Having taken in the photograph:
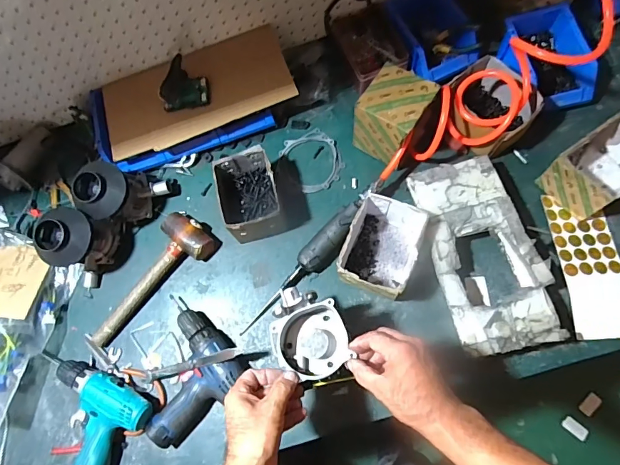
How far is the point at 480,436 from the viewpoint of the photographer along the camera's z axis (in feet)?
1.329

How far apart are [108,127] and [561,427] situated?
1.485m

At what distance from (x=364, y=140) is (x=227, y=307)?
395 mm

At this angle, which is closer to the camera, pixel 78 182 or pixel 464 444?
pixel 464 444

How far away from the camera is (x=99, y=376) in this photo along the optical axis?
2.218ft

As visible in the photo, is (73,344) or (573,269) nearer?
(573,269)

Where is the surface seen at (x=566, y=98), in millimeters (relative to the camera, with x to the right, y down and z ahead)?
(462, -242, 753)

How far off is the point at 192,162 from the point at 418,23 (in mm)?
556

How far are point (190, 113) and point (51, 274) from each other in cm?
40.6

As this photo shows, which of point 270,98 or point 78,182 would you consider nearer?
point 78,182

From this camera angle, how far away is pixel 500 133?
2.266 ft

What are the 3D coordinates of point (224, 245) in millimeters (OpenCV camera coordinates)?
(-167, 26, 776)

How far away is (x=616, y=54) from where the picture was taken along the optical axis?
0.792m

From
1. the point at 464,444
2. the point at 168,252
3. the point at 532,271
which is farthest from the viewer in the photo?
the point at 168,252

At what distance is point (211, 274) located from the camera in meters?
0.762

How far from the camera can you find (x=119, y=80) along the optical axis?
795mm

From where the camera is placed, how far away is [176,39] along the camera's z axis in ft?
2.503

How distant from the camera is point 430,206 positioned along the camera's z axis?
685mm

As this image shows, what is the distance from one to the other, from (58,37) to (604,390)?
1.673m

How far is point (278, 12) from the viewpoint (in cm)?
78.4

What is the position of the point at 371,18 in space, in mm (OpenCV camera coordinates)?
(125, -440, 840)

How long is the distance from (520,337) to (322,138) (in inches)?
19.17

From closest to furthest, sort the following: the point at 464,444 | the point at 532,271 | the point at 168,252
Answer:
1. the point at 464,444
2. the point at 532,271
3. the point at 168,252
